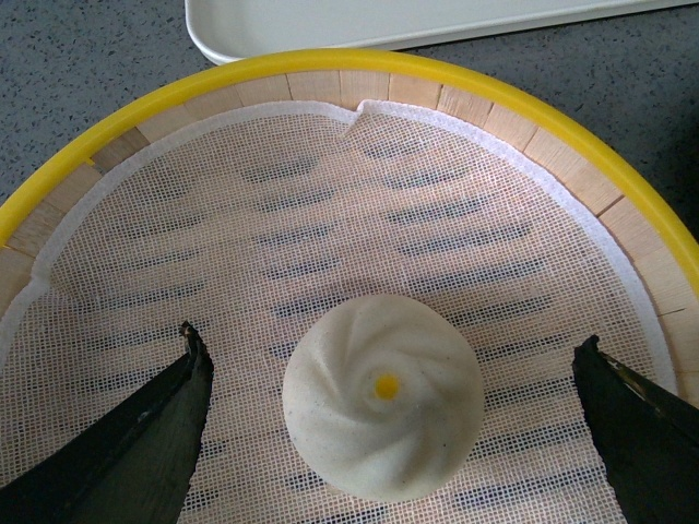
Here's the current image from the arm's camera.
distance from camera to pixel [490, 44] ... 21.5cm.
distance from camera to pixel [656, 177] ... 18.9cm.
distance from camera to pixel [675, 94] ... 20.2cm.
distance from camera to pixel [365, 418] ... 10.7cm.
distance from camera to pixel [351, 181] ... 16.4cm.
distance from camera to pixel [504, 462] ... 13.2cm.
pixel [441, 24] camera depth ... 21.9cm.
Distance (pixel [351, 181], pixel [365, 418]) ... 9.0cm.
